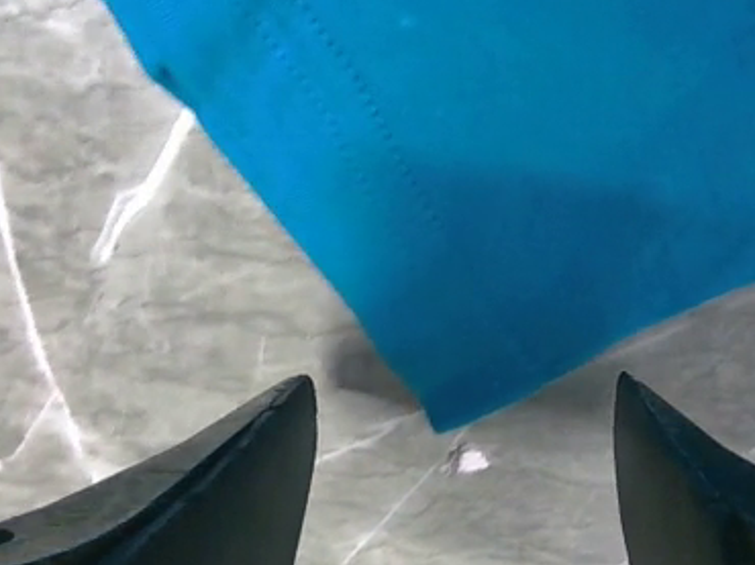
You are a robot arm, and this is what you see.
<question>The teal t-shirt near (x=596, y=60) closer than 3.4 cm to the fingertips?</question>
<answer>No</answer>
